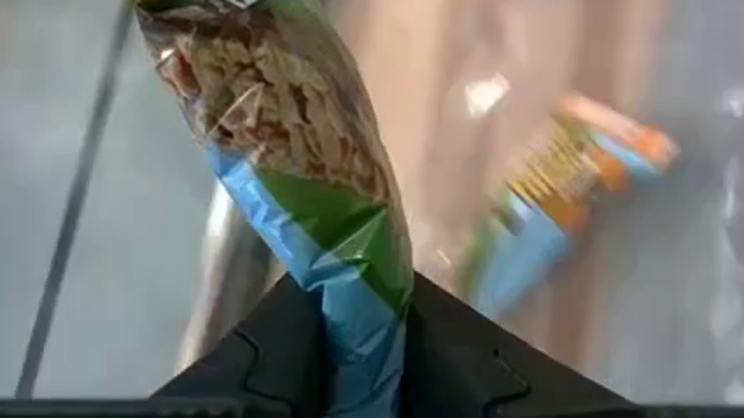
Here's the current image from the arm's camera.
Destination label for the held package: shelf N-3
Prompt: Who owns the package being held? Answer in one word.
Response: Unknown

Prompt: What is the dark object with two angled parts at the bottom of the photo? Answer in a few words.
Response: A gripper

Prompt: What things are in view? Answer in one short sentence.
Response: Two colorful snack packages, a dark gripper, and a blurry background of gray and tan surfaces are in view.

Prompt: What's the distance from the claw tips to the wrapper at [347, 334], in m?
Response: About 0.028 metres.

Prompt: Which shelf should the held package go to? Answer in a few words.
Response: Shelf N-3

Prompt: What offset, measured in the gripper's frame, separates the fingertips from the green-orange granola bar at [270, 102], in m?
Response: 0.015 metres left / 0.040 metres up / 0.016 metres back.

